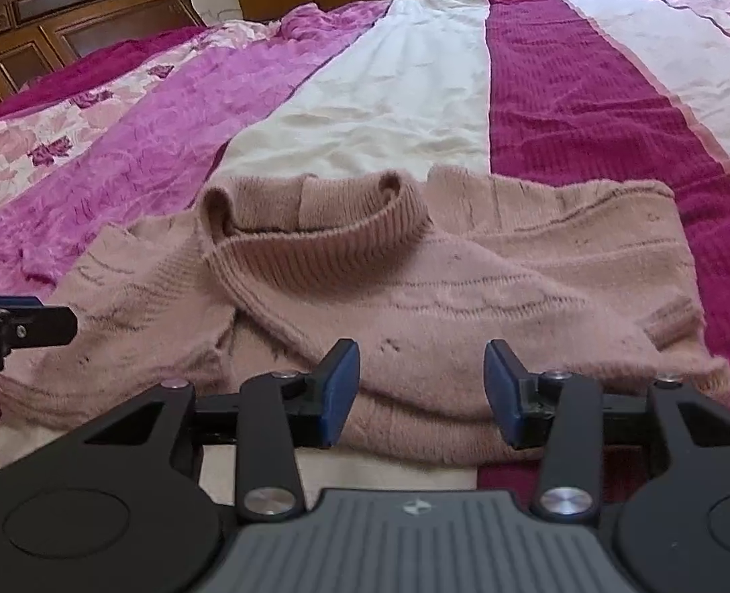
The surface at (343, 306) and the surface at (423, 87): which one is nearer to the camera? Answer: Of the surface at (343, 306) and the surface at (423, 87), the one in front from the camera's view is the surface at (343, 306).
If I'm looking through this camera, how far away is the sweater seen at (454, 284)? Answer: The sweater seen at (454, 284) has a depth from the camera of 0.23 m.
What depth would a depth sensor at the camera report for the surface at (166, 64)? Answer: The surface at (166, 64) has a depth from the camera of 1.12 m.
is the camera less than 0.36 m away from the surface at (549, 76) Answer: No
